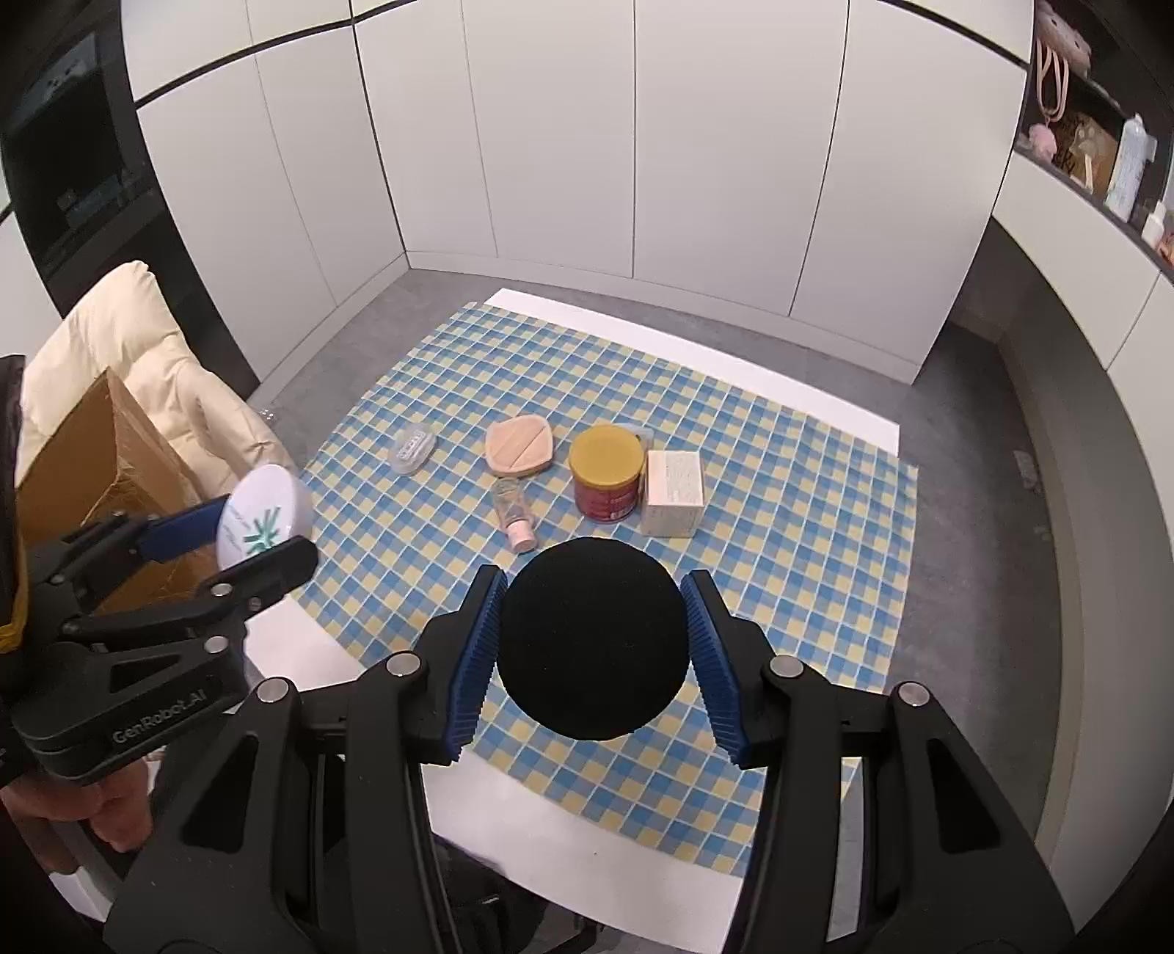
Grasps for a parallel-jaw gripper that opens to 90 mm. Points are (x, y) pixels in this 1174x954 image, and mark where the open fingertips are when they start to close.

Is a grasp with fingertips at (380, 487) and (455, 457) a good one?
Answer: No

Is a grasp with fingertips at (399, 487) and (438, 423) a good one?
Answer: Yes

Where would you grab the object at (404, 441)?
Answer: [[393, 484], [434, 423]]

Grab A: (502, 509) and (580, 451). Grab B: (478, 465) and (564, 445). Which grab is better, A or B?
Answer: B

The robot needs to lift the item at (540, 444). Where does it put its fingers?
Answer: [[483, 508], [563, 451]]

